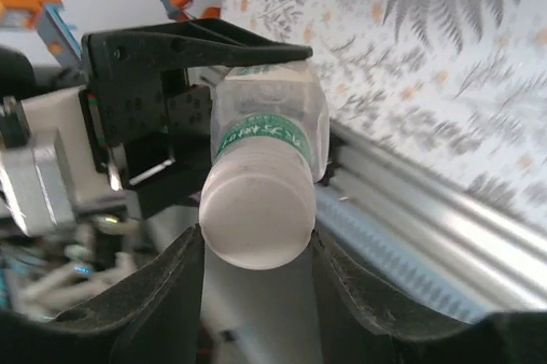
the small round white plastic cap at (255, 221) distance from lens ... 0.139 m
